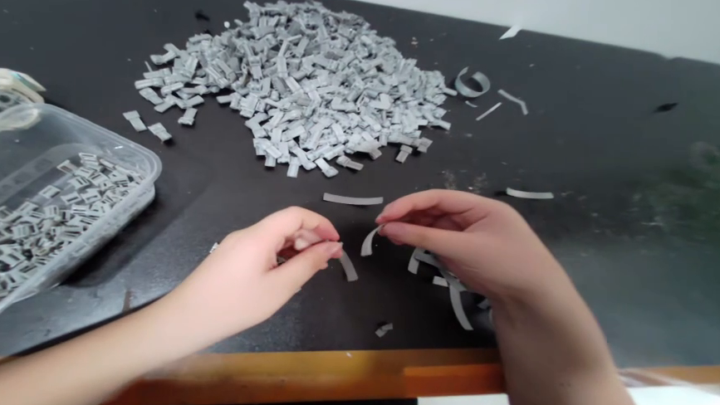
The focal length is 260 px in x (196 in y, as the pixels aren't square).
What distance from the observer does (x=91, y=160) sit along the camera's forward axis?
176mm

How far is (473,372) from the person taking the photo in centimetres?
23.9

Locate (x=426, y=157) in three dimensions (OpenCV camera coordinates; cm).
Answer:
(6.9, -6.6, 32.1)

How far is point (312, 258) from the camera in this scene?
0.512 ft

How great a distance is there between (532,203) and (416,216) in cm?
18.6

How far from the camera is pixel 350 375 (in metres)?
0.20

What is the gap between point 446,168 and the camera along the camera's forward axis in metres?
0.32

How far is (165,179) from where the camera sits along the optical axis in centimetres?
20.6

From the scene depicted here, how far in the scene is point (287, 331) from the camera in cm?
26.7

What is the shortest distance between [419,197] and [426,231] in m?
0.03

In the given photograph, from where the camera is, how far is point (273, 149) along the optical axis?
0.807 ft

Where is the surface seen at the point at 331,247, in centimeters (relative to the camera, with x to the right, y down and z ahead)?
(-1.9, 4.0, 17.3)

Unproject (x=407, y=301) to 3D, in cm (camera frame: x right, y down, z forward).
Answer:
(5.4, 15.5, 32.1)

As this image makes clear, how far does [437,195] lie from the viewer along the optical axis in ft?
0.63
